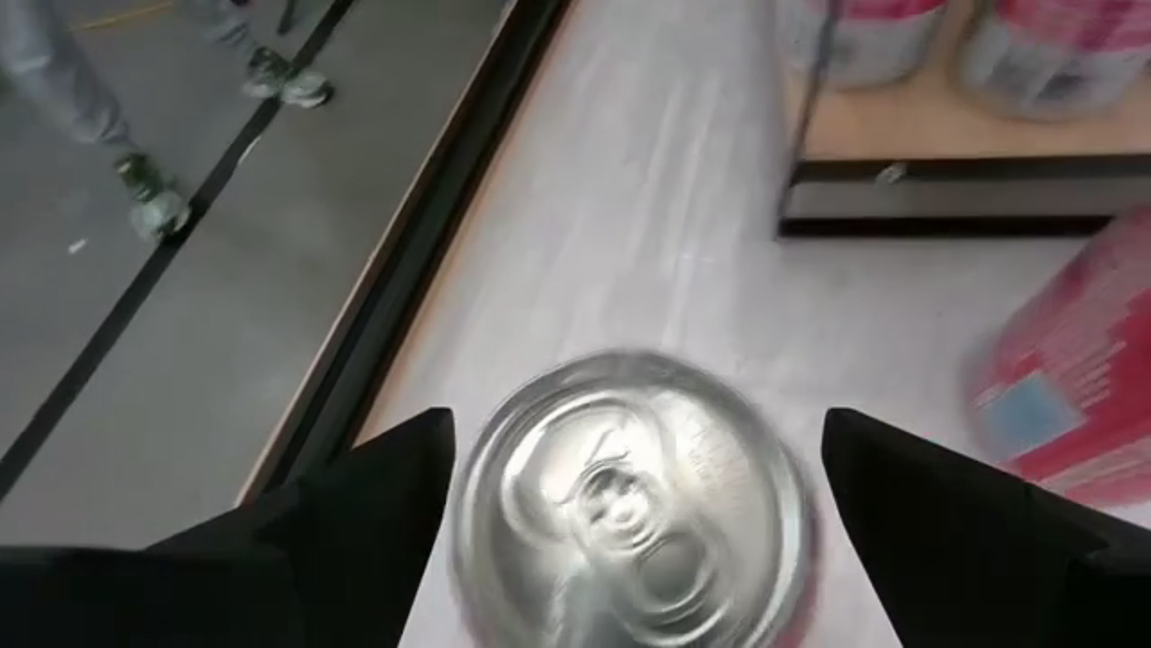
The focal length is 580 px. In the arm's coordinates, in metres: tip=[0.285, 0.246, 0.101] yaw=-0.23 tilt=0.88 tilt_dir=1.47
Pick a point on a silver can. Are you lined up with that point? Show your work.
Silver can: at (630, 506)
Spot straight below the gripper: (657, 534)
Gap right in the picture ≈ -0.009 m
Gap up in the picture ≈ 0.010 m
Picture right, in the arm's axes = (cos(yaw), sin(yaw)) = (cos(-0.23), sin(-0.23)) = (0.974, -0.228)
Picture up, in the arm's axes = (-sin(yaw), cos(yaw)) = (0.228, 0.974)
Move = gap right × picture right + gap up × picture up = -0.009 × (0.974, -0.228) + 0.010 × (0.228, 0.974) = (-0.006, 0.012) m
New position = tip + move = (0.285, 0.246) + (-0.006, 0.012) = (0.279, 0.258) m
Distance to move = √((-0.006)² + 0.012²) = 0.013 m
Lined up (within 0.02 m)? 0.013 < 0.02, so yes
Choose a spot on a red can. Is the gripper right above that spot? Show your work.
Red can: at (1061, 389)
Spot straight below the gripper: (657, 534)
Gap right in the picture ≈ 0.112 m
Gap up in the picture ≈ 0.025 m
Picture right, in the arm's axes = (cos(yaw), sin(yaw)) = (cos(-0.23), sin(-0.23)) = (0.974, -0.228)
Picture up, in the arm's axes = (-sin(yaw), cos(yaw)) = (0.228, 0.974)
Move = gap right × picture right + gap up × picture up = 0.112 × (0.974, -0.228) + 0.025 × (0.228, 0.974) = (0.115, -0.001) m
New position = tip + move = (0.285, 0.246) + (0.115, -0.001) = (0.400, 0.245) m
Distance to move = √(0.115² + (-0.001)²) = 0.115 m
Lined up (within 0.02 m)? 0.115 ≥ 0.02, so no
